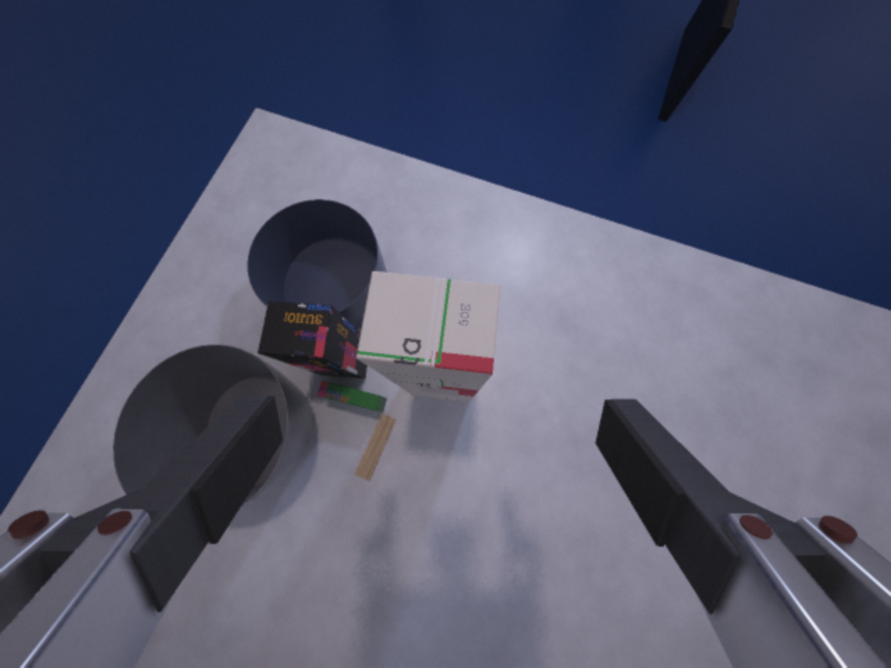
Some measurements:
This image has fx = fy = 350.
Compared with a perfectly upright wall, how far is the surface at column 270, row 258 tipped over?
about 3 deg
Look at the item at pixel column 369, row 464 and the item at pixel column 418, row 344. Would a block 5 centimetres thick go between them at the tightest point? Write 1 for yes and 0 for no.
0
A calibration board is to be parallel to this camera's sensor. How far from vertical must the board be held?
about 76 deg
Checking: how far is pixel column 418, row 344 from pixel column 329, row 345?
about 15 centimetres
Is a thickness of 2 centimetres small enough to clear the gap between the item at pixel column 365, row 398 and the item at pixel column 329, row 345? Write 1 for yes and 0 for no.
0
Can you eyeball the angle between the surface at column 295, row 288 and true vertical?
about 90 deg
